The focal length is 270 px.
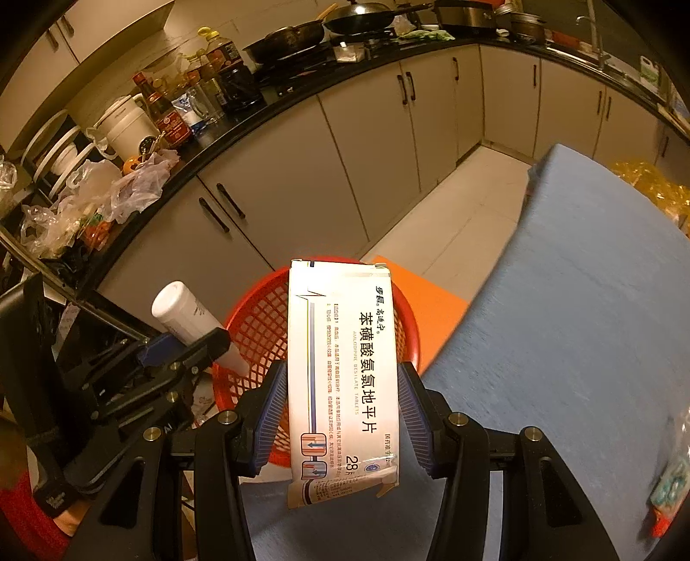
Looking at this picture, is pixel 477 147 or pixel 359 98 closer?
pixel 359 98

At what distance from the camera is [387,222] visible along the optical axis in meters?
1.154

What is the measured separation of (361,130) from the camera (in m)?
0.750

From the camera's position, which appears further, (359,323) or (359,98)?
(359,98)

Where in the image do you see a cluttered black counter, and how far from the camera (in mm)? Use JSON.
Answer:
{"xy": [173, 143], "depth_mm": 520}

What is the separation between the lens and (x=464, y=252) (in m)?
1.050

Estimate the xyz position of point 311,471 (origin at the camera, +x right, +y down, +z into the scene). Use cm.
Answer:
(-1.2, 7.8, 10.1)

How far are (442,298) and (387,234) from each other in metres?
0.856

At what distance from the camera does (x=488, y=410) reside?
0.166 metres

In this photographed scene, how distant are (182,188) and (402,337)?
0.580m

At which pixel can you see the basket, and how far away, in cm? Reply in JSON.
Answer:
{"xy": [255, 328], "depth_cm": 30.1}

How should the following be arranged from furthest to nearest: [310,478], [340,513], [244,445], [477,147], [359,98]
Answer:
[477,147] > [359,98] > [340,513] > [310,478] > [244,445]

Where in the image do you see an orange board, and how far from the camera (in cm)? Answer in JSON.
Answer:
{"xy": [431, 311], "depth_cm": 40.7}

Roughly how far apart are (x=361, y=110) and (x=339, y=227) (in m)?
0.437

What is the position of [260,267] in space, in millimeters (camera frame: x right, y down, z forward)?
(-249, -94, 811)

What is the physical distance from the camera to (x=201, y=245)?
62.4 cm

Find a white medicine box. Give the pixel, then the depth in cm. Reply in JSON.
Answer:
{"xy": [343, 367], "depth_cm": 11.7}

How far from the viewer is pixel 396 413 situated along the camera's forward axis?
0.113 m

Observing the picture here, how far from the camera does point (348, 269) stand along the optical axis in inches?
5.20

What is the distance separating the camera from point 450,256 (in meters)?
1.061

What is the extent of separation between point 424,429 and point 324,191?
0.835m
